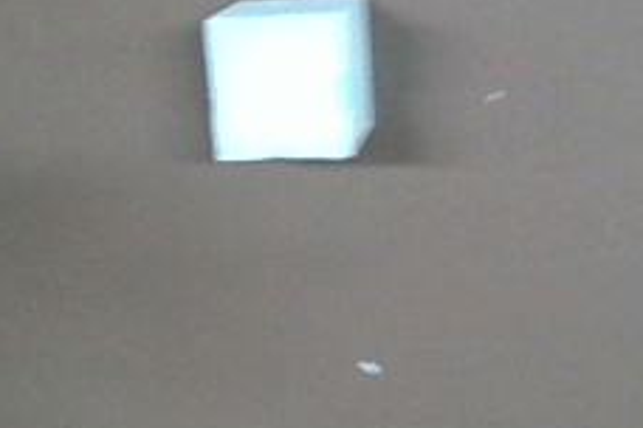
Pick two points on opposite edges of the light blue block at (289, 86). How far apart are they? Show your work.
True span ≈ 6.6 cm
Opposite edges: (285, 0), (293, 158)
Span in the image = √((293 − 285)² + (158 − 0)²) = 158 px
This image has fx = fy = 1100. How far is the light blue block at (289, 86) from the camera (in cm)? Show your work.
Distance from the camera = focal length × true span ÷ span in the image = 1100 × 6.6 ÷ 158 = 45.9 cm
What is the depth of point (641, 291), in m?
0.505
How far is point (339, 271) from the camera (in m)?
0.532
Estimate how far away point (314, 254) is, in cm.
53.3
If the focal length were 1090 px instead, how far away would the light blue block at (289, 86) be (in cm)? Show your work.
Distance from the camera = focal length × true span ÷ span in the image = 1090 × 6.6 ÷ 158 = 45.5 cm
